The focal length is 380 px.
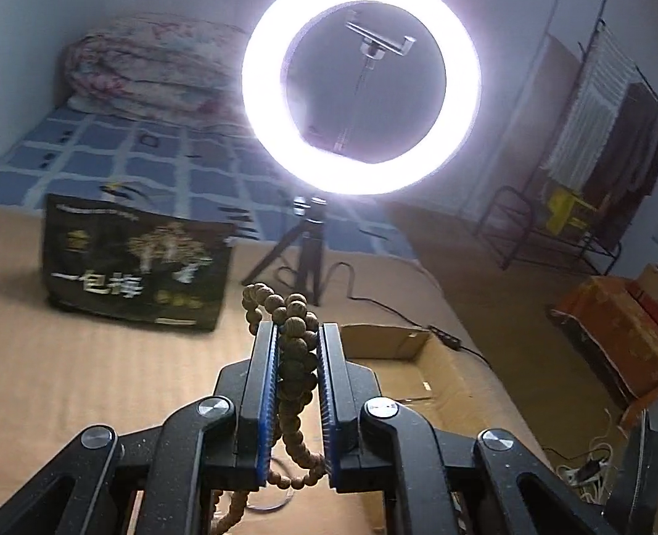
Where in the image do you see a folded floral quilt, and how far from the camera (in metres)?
(152, 68), 0.893 metres

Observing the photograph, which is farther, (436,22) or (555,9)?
(555,9)

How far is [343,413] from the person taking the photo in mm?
83

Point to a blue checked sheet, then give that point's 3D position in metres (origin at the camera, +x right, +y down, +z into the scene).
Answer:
(146, 170), at (-0.407, -0.215, 0.761)

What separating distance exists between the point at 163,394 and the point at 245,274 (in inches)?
10.50

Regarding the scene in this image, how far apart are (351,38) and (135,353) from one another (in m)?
0.427

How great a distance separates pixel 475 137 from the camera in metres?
2.006

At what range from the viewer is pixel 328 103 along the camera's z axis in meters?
0.386

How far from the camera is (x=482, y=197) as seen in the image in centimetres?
229.6

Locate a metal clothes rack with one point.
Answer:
[605, 8]

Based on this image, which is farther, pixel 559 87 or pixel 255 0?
pixel 559 87

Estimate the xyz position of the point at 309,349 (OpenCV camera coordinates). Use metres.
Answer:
(-0.006, 0.027, 0.123)

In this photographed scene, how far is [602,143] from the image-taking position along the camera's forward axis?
5.769 ft

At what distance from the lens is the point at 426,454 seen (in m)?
0.067

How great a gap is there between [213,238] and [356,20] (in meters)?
0.287

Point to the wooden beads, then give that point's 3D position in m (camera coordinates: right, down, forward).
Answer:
[292,342], at (-0.011, 0.024, 0.121)

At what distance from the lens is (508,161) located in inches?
85.60

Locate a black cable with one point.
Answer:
(393, 308)

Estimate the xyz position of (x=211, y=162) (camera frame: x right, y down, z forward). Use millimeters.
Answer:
(-300, -269, 920)

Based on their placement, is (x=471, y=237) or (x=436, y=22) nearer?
(x=436, y=22)

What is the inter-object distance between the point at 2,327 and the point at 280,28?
1.509ft

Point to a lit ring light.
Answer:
(362, 80)

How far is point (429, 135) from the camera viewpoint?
40.4cm
